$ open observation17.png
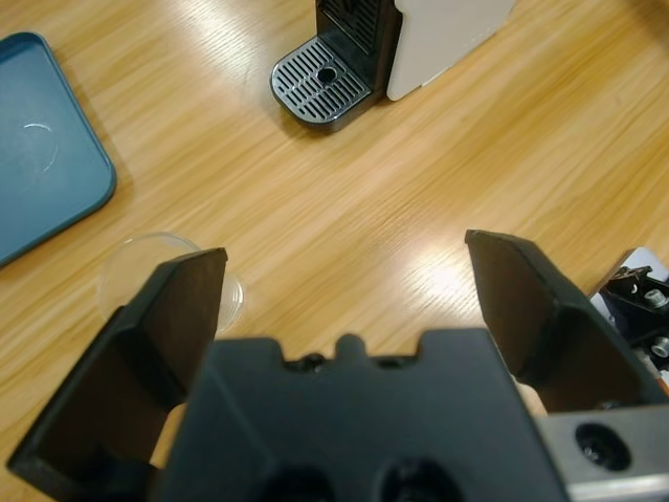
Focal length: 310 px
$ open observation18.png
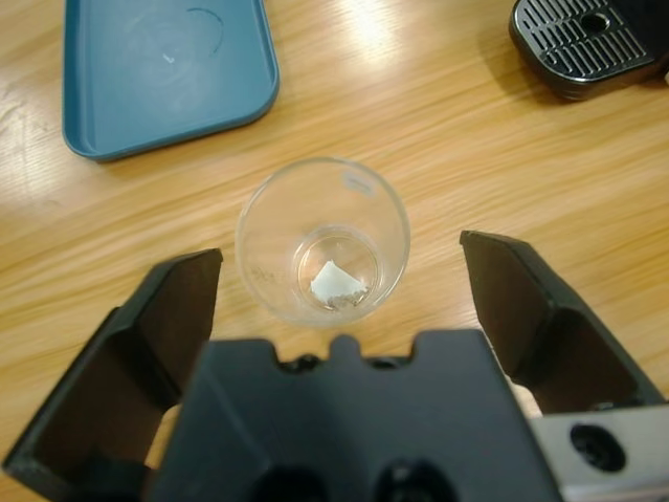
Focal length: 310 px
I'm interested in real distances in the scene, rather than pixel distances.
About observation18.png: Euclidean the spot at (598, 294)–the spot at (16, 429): 397 millimeters.
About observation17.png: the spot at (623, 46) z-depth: 371 millimeters.
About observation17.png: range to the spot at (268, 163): 317 millimeters.
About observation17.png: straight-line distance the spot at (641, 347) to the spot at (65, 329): 499 millimeters.
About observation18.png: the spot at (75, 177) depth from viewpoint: 248 millimeters.
